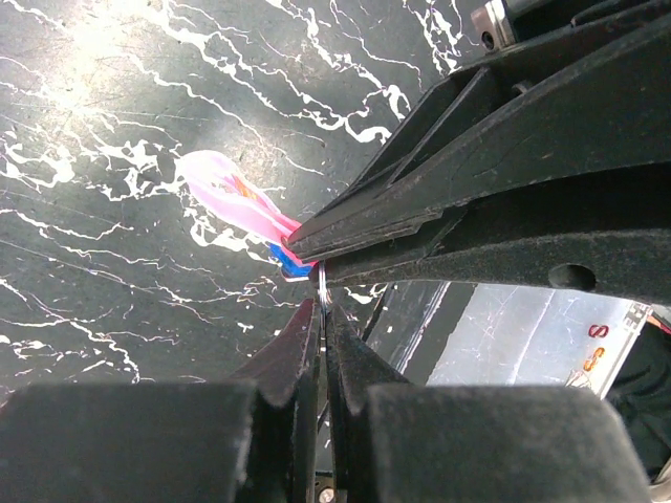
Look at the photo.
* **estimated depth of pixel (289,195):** 37.4 cm
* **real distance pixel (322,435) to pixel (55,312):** 29.7 cm
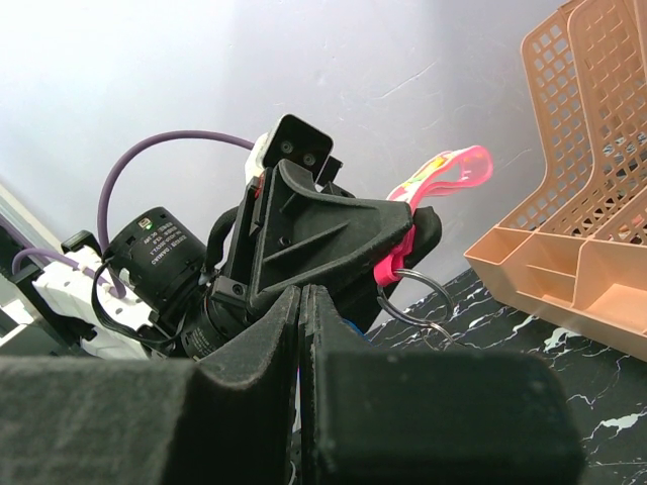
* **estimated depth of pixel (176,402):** 3.1 cm
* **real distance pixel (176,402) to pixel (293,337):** 6.3 cm
